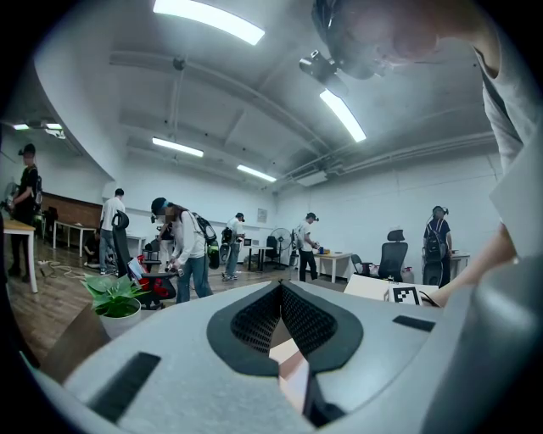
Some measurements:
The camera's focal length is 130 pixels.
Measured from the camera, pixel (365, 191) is 9.1 feet away.
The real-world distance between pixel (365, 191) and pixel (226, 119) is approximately 11.9 feet.
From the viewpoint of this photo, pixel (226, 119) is 7.5 feet away.
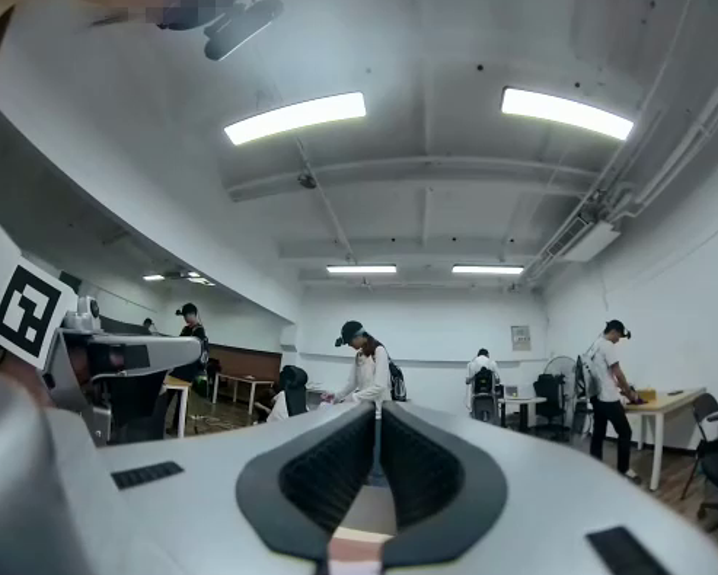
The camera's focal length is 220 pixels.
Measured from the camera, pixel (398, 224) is 11.3 feet away.
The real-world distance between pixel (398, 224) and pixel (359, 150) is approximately 4.5 feet.
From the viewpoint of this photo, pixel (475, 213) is 9.5 feet away.
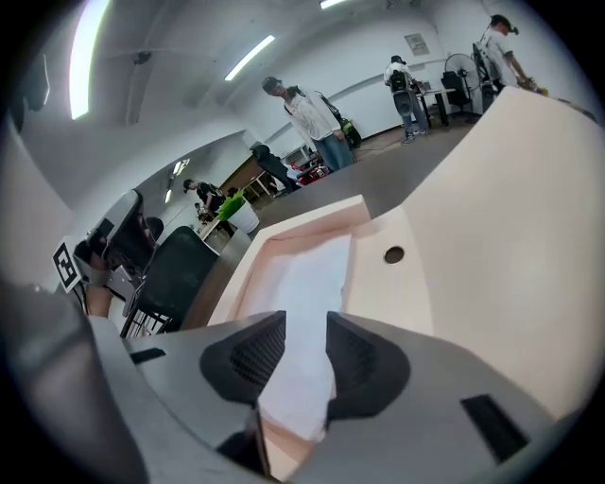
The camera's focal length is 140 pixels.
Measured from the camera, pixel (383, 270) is 0.5 feet away.
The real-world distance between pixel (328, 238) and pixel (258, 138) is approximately 15.7 feet.
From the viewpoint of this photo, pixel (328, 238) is 0.8 feet away.
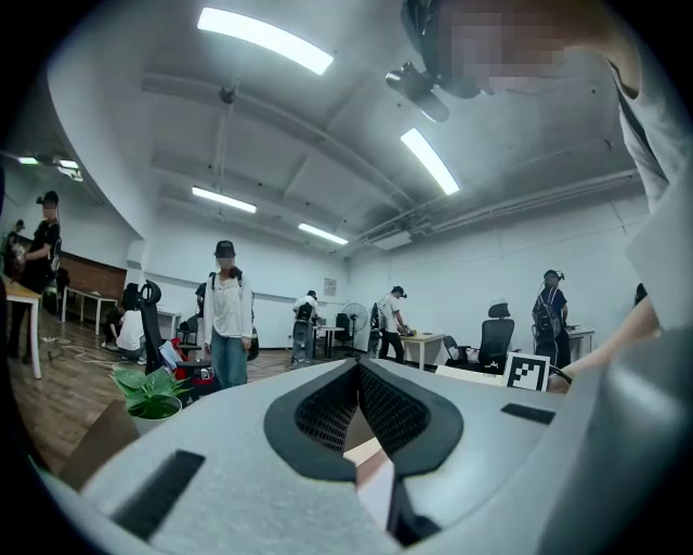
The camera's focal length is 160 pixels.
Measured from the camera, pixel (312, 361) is 10.4 feet away.
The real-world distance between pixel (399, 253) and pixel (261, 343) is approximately 13.4 feet.
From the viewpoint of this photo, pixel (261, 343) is 11.6 feet away.
